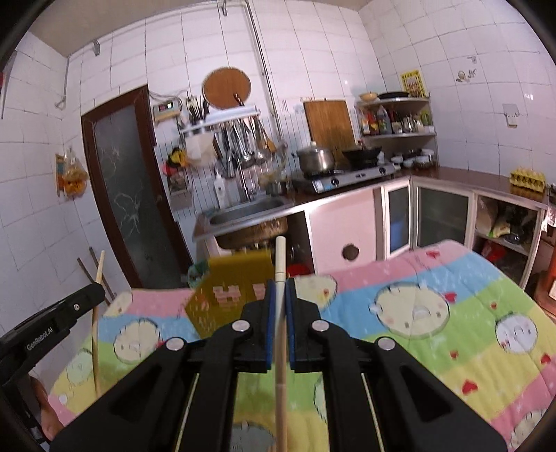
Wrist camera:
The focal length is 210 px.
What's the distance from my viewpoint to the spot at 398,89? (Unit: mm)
Depth: 1593 millimeters.
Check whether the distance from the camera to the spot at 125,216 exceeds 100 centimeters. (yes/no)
yes
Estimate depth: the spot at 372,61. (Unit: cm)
The camera is 161.4 centimeters from the spot at 372,61.
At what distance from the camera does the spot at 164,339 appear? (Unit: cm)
The spot at 164,339 sits about 36.6 centimeters away.
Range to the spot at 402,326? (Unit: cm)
Roughly 28.5 centimeters from the viewpoint.
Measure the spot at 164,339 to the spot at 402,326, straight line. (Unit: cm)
I'd say 46.2 centimeters.
